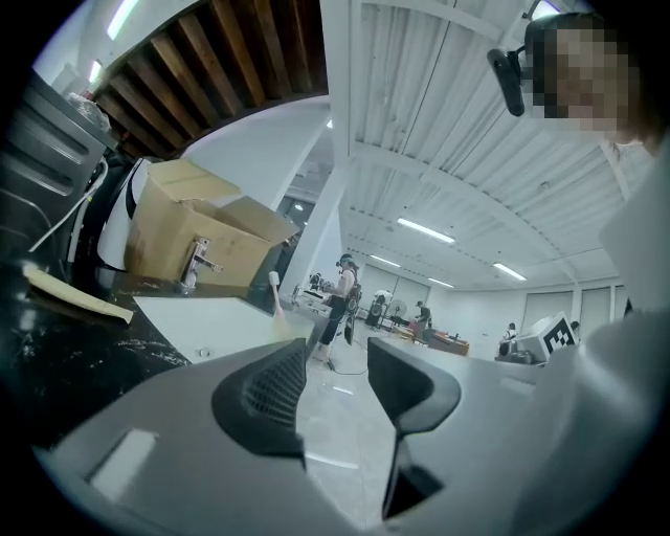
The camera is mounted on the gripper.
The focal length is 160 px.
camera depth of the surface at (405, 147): 1.57 metres.
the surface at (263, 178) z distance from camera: 1.10 metres.
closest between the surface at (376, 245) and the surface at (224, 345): The surface at (224, 345).
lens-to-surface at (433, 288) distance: 4.54 metres.
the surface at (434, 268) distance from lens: 4.12 metres.
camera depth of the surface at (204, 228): 0.43 metres.
